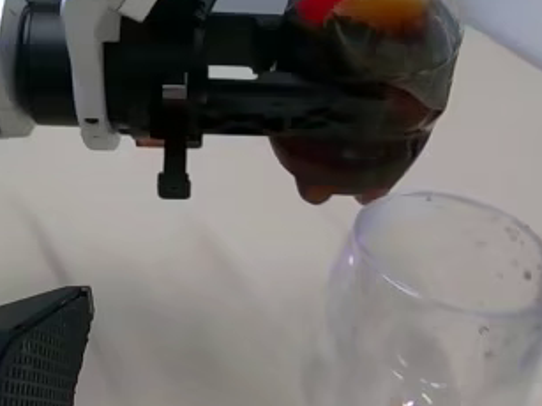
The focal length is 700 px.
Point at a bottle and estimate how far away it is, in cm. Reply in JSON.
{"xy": [371, 29], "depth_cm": 23.6}
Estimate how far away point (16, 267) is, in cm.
42.1
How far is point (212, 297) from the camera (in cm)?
42.0
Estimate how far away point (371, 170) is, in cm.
27.6
